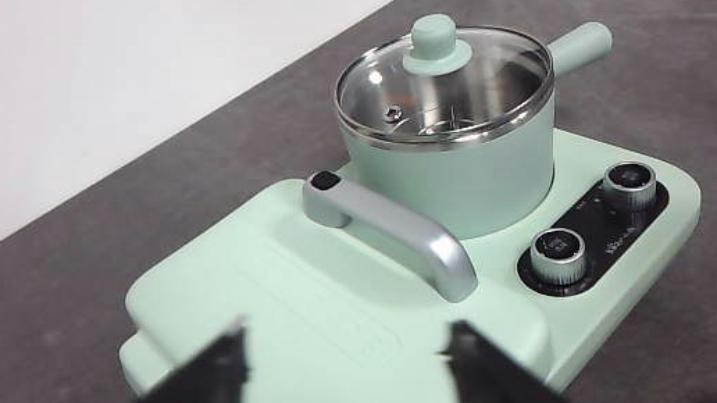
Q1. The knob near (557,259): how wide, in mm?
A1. approximately 32 mm

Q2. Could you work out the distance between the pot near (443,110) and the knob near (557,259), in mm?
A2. approximately 131 mm

